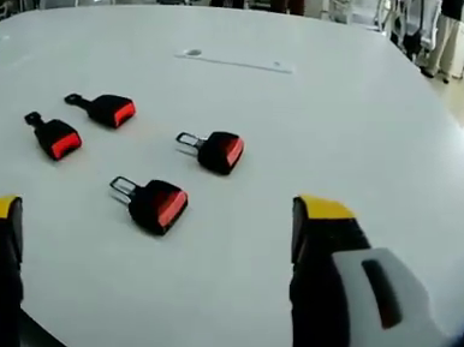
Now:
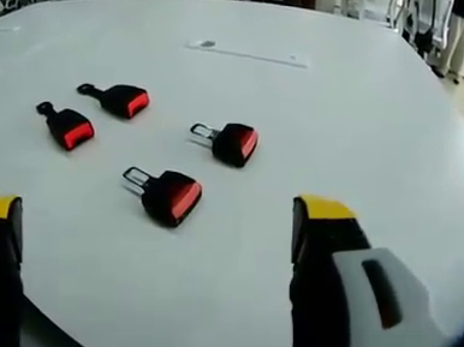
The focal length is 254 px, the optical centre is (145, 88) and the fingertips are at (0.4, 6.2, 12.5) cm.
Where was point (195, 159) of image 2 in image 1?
[181, 167]
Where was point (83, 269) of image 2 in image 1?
[73, 277]
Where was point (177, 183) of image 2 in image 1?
[163, 191]
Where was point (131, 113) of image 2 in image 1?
[118, 123]
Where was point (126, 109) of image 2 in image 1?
[113, 119]
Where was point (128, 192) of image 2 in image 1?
[115, 201]
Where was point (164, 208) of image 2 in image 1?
[151, 217]
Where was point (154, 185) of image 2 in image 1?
[140, 194]
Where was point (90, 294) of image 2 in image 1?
[80, 301]
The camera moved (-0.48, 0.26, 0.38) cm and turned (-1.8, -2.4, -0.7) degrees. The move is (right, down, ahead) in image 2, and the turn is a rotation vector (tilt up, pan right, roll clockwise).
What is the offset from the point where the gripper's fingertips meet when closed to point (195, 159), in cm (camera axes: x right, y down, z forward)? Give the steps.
Same point in image 1: (181, 167)
Lens distortion: small
Corrected for the turn = (181, 167) rotated by (1.8, 2.4, 0.7) degrees = (191, 159)
Disparity in x = 191 - 195 = -4 px, too small to triangulate
Depth ≈ 30.2 cm
Right of the camera ≈ 6.1 cm
Down from the camera ≈ 8.7 cm
Offset = (right, down, depth) - fingertips = (6.1, 8.7, 30.2) - (0.4, 6.2, 12.5) = (5.7, 2.5, 17.7) cm
Is that point where the fingertips would close? no
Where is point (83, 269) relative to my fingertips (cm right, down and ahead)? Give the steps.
Same point in image 1: (73, 277)
Lens distortion: too large to triangulate
Depth ≈ 18.9 cm
Right of the camera ≈ -5.9 cm
Down from the camera ≈ 17.1 cm
Offset = (right, down, depth) - fingertips = (-5.9, 17.1, 18.9) - (0.4, 6.2, 12.5) = (-6.3, 10.9, 6.4) cm
Is that point where the fingertips would close? no
